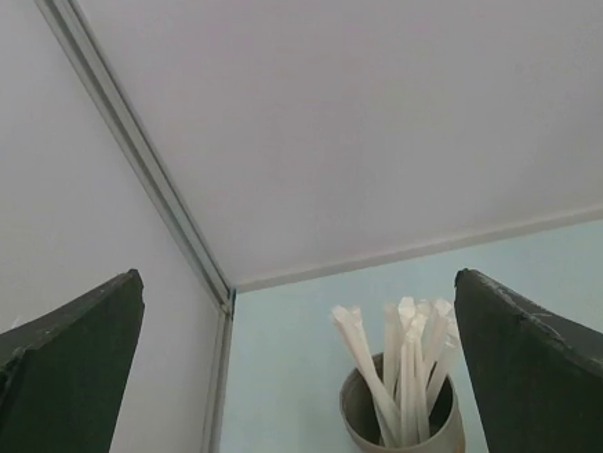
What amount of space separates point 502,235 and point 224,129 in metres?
0.440

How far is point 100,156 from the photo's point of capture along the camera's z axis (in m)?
0.642

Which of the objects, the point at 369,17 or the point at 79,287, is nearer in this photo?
the point at 79,287

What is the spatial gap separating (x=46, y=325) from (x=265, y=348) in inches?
27.32

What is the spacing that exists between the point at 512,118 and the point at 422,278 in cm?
25.6

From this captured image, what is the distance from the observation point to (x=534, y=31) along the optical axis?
62.3 cm

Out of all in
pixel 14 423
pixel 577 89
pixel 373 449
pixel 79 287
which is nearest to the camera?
pixel 14 423

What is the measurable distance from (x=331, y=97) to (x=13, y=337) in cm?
61.9

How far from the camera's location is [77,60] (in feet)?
2.064

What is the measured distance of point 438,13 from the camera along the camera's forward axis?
0.610m

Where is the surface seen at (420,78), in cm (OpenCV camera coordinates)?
(14.7, -18.4, 66.3)

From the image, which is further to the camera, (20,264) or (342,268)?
(342,268)

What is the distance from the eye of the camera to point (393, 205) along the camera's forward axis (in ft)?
2.602

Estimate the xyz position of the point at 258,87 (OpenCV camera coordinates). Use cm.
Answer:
(-5.4, -17.4, 67.3)

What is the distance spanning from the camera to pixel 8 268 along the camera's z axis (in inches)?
18.16

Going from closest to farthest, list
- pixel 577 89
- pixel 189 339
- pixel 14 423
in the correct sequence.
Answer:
pixel 14 423, pixel 577 89, pixel 189 339

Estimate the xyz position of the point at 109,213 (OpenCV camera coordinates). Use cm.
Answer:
(-22.7, -1.6, 63.6)

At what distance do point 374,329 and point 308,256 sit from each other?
0.569ft

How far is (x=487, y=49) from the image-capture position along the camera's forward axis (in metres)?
0.637

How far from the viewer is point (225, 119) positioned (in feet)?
2.308

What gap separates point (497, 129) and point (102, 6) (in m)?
0.512

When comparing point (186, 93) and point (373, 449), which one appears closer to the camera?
point (373, 449)

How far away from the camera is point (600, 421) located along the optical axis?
0.251 feet
